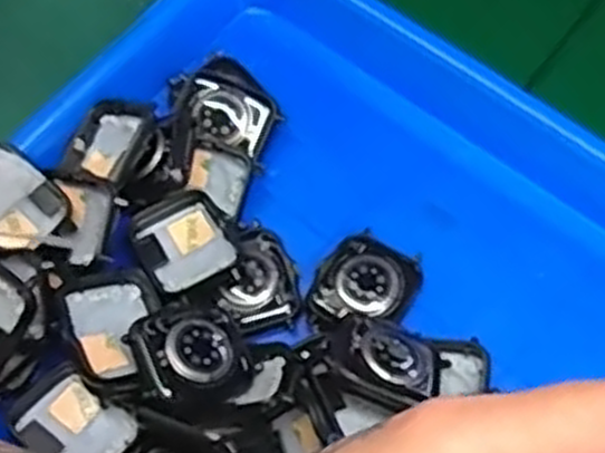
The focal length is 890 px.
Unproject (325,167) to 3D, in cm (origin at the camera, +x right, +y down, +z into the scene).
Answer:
(1.0, -2.5, 38.9)

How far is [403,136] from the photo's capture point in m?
0.386

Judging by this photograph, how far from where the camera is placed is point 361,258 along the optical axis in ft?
1.178

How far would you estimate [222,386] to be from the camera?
32.3 centimetres

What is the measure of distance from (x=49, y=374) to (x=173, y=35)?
15.9 centimetres

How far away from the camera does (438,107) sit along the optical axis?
0.385 metres

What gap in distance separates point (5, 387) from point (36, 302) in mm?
36

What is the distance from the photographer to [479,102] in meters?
0.378

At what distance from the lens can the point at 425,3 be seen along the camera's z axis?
52.3cm

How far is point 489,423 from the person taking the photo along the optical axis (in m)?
0.192

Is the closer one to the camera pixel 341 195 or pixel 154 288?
pixel 154 288

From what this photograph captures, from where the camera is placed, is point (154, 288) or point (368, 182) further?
point (368, 182)

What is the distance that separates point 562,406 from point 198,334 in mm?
162

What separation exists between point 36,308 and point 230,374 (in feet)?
0.244

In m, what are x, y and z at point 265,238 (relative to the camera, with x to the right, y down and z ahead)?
(-0.015, 0.005, 0.362)

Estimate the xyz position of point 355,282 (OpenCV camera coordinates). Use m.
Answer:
(0.021, 0.023, 0.353)

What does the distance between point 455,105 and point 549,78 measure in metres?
0.069

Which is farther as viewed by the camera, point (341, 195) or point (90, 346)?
point (341, 195)

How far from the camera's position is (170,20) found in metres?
0.397

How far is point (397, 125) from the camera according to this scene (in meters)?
0.387

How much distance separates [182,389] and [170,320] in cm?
2.6
